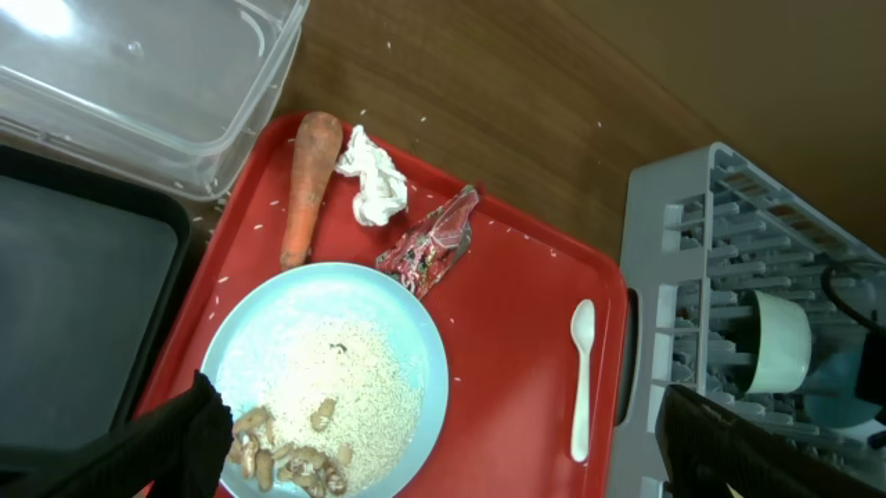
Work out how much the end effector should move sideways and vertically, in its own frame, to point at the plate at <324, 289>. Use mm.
Left: 93 mm, down: 110 mm
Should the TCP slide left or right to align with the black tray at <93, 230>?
Left
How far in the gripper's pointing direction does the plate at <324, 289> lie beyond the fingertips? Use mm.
Roughly 231 mm
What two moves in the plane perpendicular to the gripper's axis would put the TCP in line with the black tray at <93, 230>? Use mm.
Left: 233 mm, down: 46 mm
